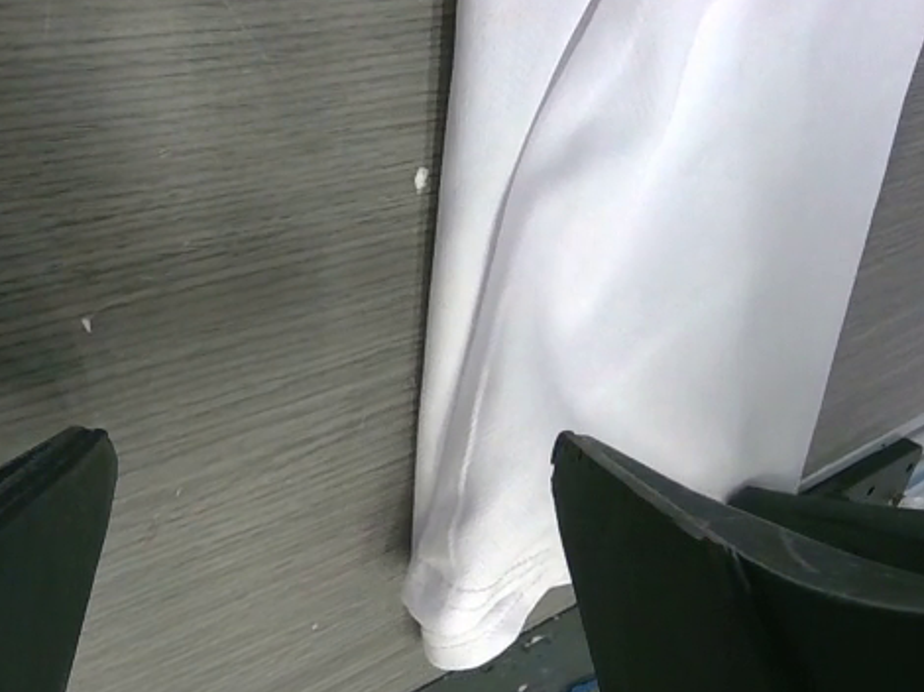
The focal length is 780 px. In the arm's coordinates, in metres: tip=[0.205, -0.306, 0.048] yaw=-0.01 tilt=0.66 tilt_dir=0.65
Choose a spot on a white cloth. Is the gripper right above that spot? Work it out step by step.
White cloth: pixel (689, 48)
Spot straight below the gripper: (250, 370)
Offset right in the picture ≈ 0.124 m
Offset up in the picture ≈ 0.063 m
Picture right, in the arm's axes = (cos(yaw), sin(yaw)) = (cos(-0.01), sin(-0.01)) = (1.000, -0.010)
Picture up, in the arm's axes = (-sin(yaw), cos(yaw)) = (0.010, 1.000)
Move = offset right × picture right + offset up × picture up = 0.124 × (1.000, -0.010) + 0.063 × (0.010, 1.000) = (0.125, 0.062) m
Goal = tip + move = (0.205, -0.306) + (0.125, 0.062) = (0.330, -0.244) m
Length of the move = √(0.125² + 0.062²) = 0.140 m
Lined up (within 0.02 m)? 0.140 ≥ 0.02, so no
